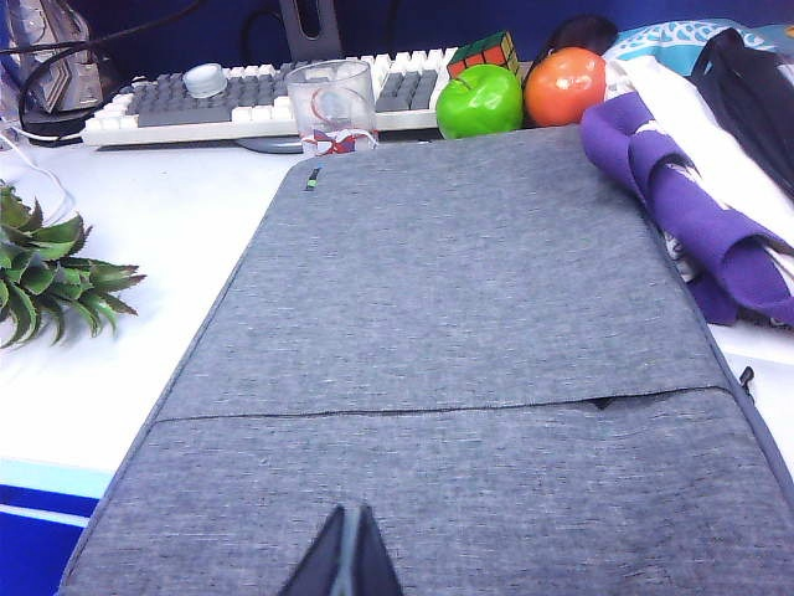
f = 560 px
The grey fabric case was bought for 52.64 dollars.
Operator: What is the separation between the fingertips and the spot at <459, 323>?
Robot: About 22.9 centimetres from the spot at <459, 323>.
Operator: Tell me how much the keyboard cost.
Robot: I can't tell the keyboard's price from the photo.
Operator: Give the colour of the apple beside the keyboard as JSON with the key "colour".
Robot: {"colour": "green"}
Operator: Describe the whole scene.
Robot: A grey fabric case with a front pocket lies across a white desk, with a spiky green plant to its left and purple, white and black fabric to its right. Behind it are a keyboard, a clear cup, a green apple, a round orange fruit-like object and a puzzle cube. The backdrop is dark blue.
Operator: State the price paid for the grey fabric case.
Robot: The grey fabric case cost 52.64 dollars.
